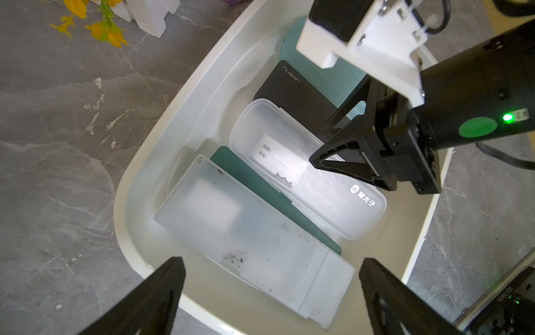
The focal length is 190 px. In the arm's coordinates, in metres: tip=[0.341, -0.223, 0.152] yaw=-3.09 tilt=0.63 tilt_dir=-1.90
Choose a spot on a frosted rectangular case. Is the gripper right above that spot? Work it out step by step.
Frosted rectangular case: at (246, 241)
Spot straight below the gripper: (243, 227)
Offset right in the picture: about 0.002 m
Offset up in the picture: about -0.012 m
Picture right, in the arm's axes = (cos(yaw), sin(yaw)) = (cos(-3.09), sin(-3.09)) = (-0.999, -0.052)
Picture up, in the arm's axes = (-sin(yaw), cos(yaw)) = (0.052, -0.999)
Move = offset right * picture right + offset up * picture up = 0.002 * (-0.999, -0.052) + (-0.012) * (0.052, -0.999) = (-0.003, 0.012) m
Target = tip + move = (0.341, -0.223) + (-0.003, 0.012) = (0.338, -0.211) m
Distance to move = sqrt((-0.003)^2 + 0.012^2) = 0.012 m
Lined up (within 0.02 m)? 0.012 < 0.02, so yes
